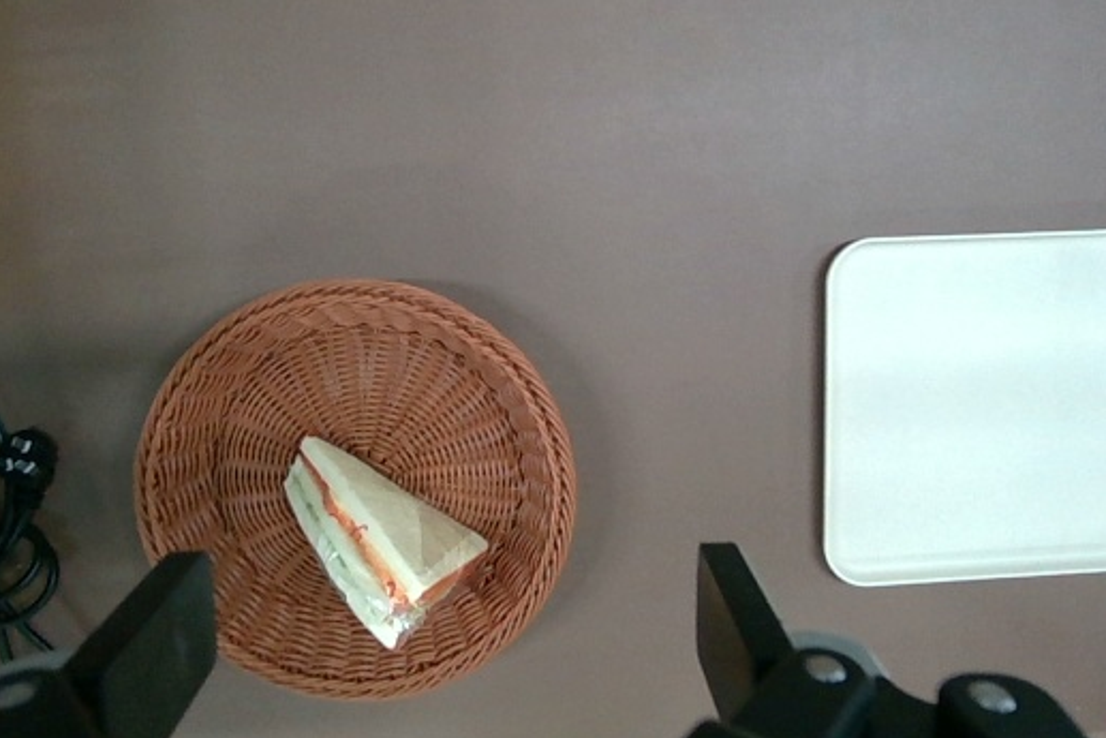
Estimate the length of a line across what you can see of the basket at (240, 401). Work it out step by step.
True size ≈ 29.3 cm
Edges: (225, 316), (495, 654)
Size in pixels = √((495 − 225)² + (654 − 316)²) = 433 px
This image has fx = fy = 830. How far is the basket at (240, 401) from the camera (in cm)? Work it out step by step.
Distance = focal length × true size ÷ size in pixels = 830 × 29.3 ÷ 433 = 56.2 cm
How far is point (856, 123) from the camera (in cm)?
59.7
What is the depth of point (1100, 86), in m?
0.603
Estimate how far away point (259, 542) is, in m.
0.596
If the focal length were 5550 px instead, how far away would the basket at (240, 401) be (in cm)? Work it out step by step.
Distance = focal length × true size ÷ size in pixels = 5550 × 29.3 ÷ 433 = 375.6 cm
